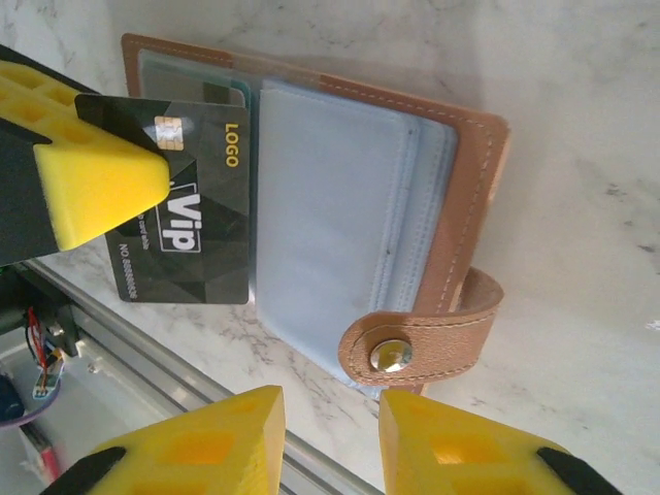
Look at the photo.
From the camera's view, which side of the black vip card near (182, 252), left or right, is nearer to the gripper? right
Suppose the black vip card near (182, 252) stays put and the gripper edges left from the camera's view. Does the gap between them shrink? yes
